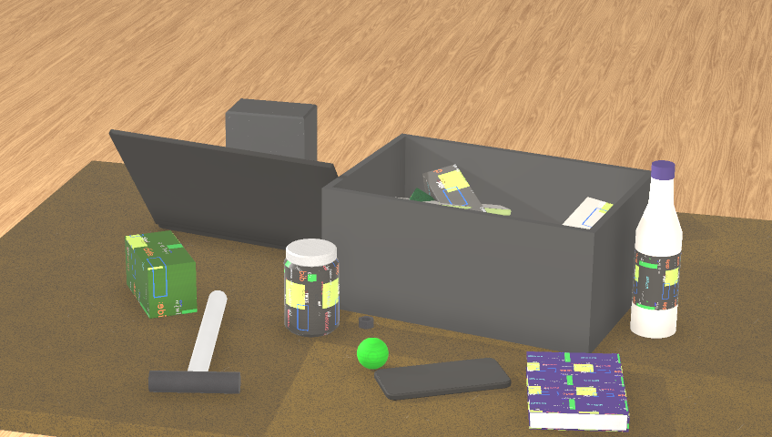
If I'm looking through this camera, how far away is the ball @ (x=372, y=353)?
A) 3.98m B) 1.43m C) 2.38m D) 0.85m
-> C
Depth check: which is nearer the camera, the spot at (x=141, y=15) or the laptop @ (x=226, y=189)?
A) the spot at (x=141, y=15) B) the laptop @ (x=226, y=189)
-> B
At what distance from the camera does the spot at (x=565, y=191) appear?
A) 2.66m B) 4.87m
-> A
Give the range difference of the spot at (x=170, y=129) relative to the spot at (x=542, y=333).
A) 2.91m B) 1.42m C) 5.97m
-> A
